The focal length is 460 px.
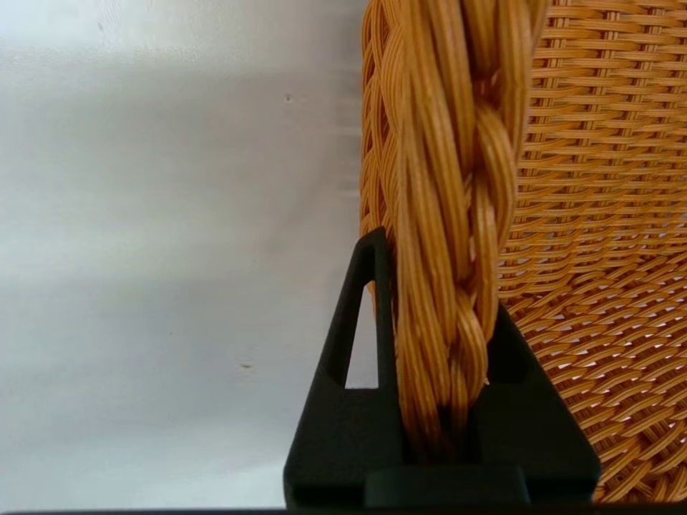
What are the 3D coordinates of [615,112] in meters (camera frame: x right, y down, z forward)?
(0.102, -0.055, 0.166)

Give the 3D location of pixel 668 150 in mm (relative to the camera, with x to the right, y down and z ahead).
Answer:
(135, -45, 181)

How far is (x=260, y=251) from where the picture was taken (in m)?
0.158

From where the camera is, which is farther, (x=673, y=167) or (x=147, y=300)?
(x=673, y=167)

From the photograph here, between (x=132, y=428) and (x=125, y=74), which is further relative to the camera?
(x=132, y=428)

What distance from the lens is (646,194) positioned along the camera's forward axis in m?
0.187

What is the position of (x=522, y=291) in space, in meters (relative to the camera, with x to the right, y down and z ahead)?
(0.075, 0.014, 0.188)

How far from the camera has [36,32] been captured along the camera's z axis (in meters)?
0.117

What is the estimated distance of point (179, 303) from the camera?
0.503 ft

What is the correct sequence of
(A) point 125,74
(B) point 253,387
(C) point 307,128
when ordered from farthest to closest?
(B) point 253,387 → (C) point 307,128 → (A) point 125,74

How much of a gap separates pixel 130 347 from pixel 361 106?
108 millimetres

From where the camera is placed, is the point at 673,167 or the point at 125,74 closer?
the point at 125,74

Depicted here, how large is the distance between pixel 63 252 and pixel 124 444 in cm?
7.2

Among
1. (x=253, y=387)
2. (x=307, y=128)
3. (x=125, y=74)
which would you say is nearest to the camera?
(x=125, y=74)

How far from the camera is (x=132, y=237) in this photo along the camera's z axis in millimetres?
141

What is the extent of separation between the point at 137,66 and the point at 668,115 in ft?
0.624

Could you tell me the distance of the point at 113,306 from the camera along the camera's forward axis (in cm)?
14.6

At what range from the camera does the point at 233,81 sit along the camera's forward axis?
0.136 meters

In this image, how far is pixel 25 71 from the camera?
118 mm

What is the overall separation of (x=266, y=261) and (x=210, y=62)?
0.208ft

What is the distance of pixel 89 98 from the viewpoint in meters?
0.125

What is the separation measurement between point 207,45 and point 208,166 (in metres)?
0.033

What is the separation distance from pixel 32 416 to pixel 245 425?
6.8cm
